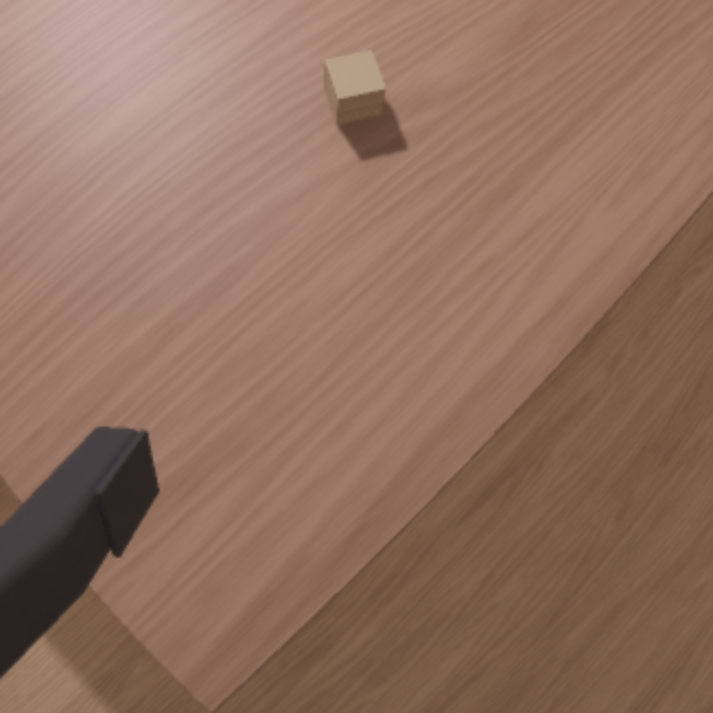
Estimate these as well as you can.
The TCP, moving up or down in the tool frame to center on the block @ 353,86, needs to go 0.057 metres up.
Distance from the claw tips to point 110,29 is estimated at 0.393 metres.
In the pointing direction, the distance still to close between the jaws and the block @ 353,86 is 0.288 metres.
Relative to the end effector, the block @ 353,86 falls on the left.
